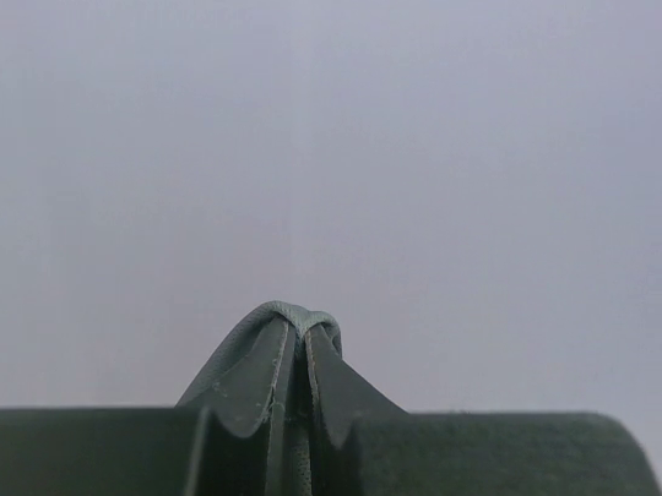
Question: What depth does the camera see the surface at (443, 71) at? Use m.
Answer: 0.360 m

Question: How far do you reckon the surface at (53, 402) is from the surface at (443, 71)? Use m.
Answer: 0.408 m

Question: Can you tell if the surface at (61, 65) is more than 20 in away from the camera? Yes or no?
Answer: no

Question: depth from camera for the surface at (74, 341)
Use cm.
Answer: 36.7 cm

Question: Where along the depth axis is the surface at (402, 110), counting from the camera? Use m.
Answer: 0.364 m

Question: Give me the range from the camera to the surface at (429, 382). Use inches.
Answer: 19.2 in

